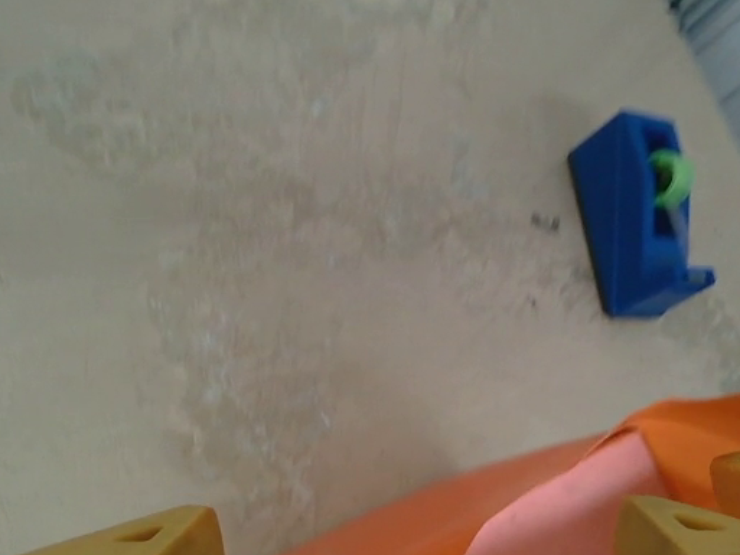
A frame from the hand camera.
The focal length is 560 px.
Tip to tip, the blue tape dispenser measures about 159 mm.
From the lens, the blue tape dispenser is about 427 mm away.
